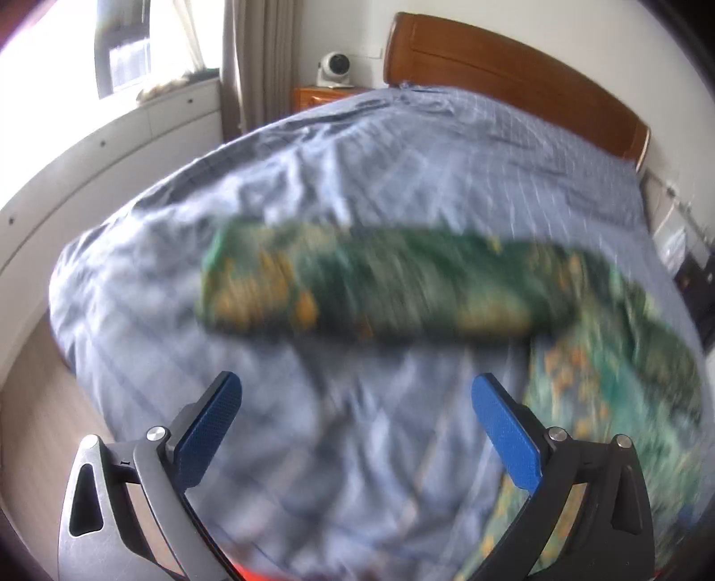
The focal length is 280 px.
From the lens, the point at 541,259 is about 13 in away.
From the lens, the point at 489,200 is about 18 in away.
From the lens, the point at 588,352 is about 9 in away.
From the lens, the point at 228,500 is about 6 in away.
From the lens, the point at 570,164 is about 37 in away.
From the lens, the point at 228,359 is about 8 in away.
